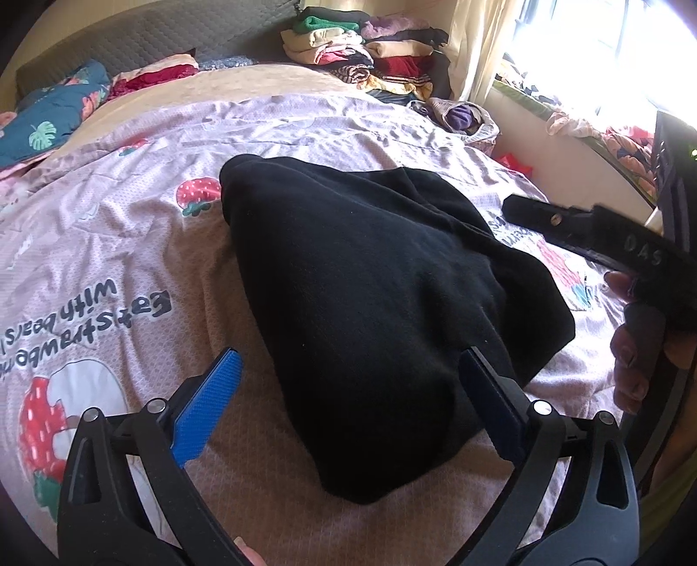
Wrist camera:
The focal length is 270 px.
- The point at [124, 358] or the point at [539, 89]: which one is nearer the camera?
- the point at [124, 358]
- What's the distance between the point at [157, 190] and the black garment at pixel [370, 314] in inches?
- 11.0in
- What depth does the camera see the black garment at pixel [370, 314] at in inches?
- 4.7in
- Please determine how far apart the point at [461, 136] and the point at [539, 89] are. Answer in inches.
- 32.4in
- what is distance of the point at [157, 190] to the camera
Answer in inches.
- 9.4in
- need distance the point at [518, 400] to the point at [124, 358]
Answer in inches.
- 8.3in
